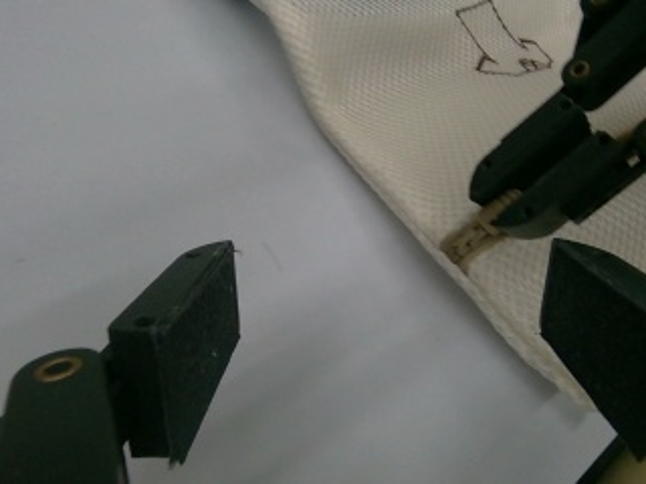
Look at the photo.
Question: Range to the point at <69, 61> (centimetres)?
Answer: 19.8 centimeters

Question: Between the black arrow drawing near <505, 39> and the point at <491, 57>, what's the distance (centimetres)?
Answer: 2.7 centimeters

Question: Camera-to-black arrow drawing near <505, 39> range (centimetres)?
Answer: 26.4 centimeters

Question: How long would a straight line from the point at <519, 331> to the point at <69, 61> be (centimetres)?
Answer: 21.9 centimeters

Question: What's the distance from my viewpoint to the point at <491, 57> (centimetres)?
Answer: 25.0 centimeters

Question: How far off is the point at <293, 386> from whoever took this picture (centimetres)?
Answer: 13.7 centimeters

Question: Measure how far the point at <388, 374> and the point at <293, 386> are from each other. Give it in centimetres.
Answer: 3.2 centimeters

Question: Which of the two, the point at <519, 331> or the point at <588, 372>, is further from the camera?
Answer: the point at <519, 331>

